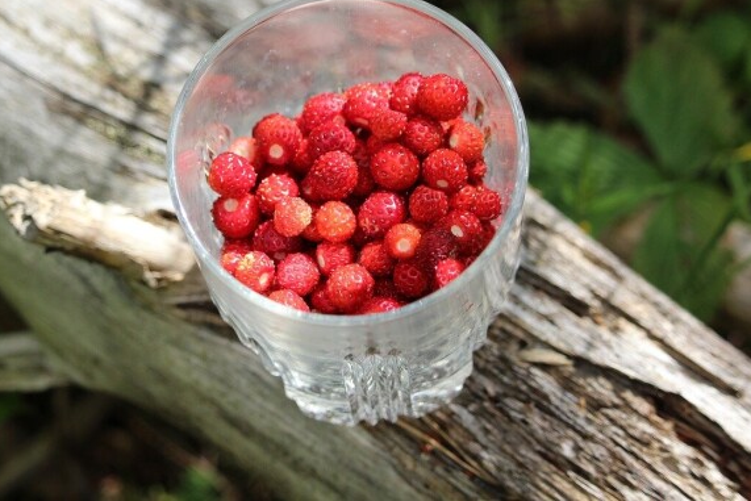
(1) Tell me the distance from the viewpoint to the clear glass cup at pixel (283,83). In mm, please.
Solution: The clear glass cup at pixel (283,83) sits about 319 mm away.
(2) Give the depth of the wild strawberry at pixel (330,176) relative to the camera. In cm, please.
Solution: I'd say 29.0 cm.
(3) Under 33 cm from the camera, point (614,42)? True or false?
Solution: false
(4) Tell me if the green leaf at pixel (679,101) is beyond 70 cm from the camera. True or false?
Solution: false
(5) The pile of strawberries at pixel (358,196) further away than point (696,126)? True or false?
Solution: false
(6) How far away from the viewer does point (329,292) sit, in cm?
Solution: Point (329,292) sits about 27.9 cm away.
